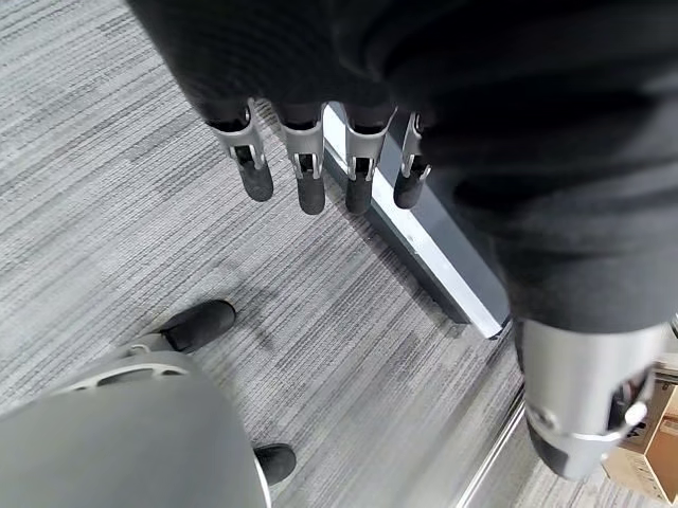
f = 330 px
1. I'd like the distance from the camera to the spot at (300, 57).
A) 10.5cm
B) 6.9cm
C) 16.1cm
B)
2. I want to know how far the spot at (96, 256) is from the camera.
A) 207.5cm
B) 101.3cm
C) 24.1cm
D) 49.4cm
D)
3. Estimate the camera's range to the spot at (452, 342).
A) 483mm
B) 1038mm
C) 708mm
C)
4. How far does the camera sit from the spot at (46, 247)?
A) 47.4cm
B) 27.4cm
A)
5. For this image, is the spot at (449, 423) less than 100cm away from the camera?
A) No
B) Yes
B)
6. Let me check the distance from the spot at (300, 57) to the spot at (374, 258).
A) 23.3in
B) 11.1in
A)
